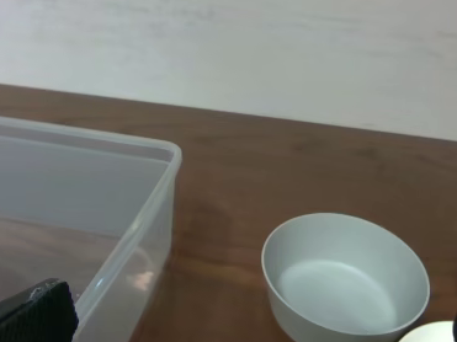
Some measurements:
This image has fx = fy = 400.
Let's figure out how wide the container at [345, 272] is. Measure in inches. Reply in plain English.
The span of the container at [345, 272] from edge to edge is 4.6 in.
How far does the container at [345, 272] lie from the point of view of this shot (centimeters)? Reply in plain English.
The range from the camera to the container at [345, 272] is 34.4 cm.
